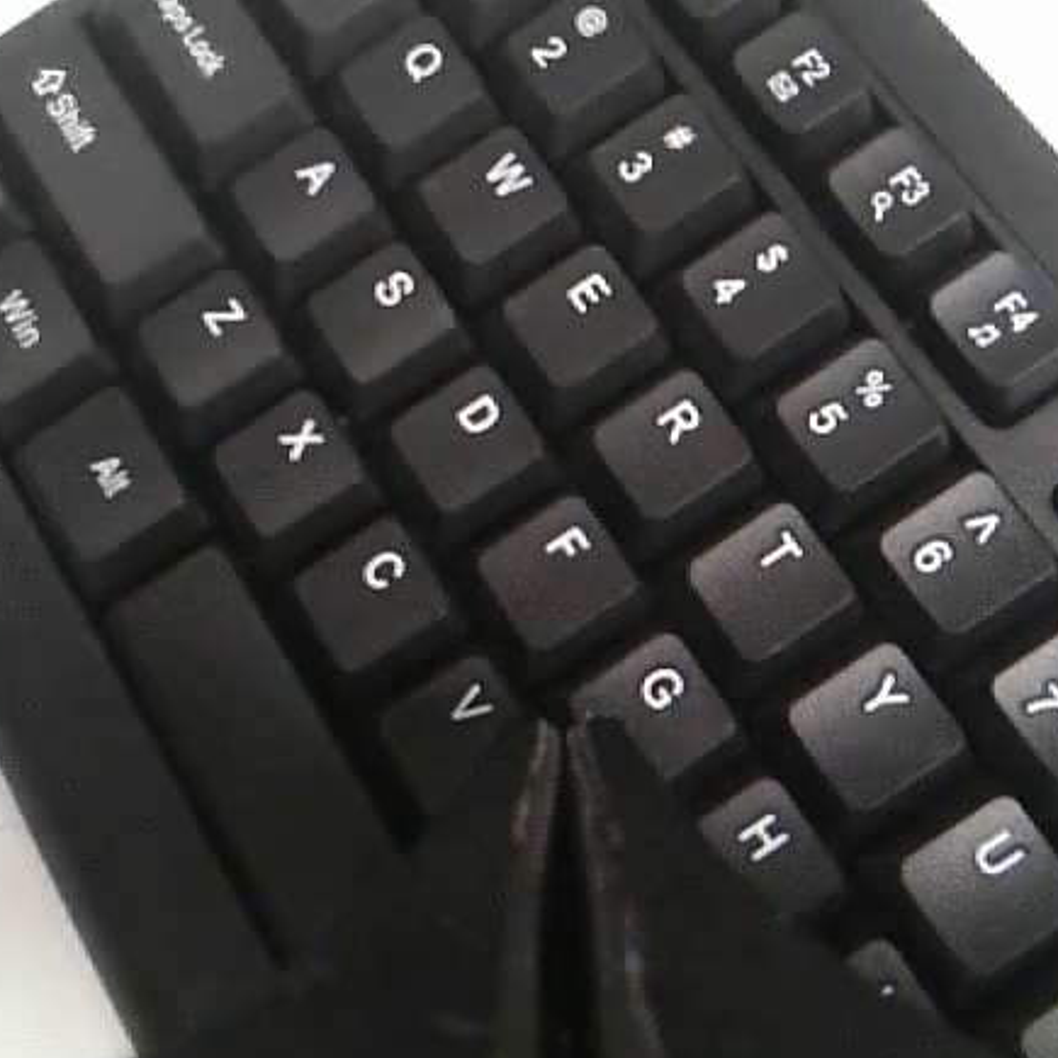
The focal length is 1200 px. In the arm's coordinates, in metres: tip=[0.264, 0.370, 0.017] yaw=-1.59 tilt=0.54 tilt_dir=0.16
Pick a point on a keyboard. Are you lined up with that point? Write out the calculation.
Keyboard: pixel (349, 380)
Spot straight below the gripper: (567, 860)
Gap right in the picture: about -0.027 m
Gap up in the picture: about 0.055 m
Picture right, in the arm's axes = (cos(yaw), sin(yaw)) = (cos(-1.59), sin(-1.59)) = (-0.019, -1.000)
Picture up, in the arm's axes = (-sin(yaw), cos(yaw)) = (1.000, -0.019)
Move = gap right * picture right + gap up * picture up = -0.027 * (-0.019, -1.000) + 0.055 * (1.000, -0.019) = (0.056, 0.026) m
Goal = tip + move = (0.264, 0.370) + (0.056, 0.026) = (0.320, 0.396) m
Length of the move = sqrt(0.056^2 + 0.026^2) = 0.062 m
Lined up (within 0.02 m)? 0.062 >= 0.02, so no
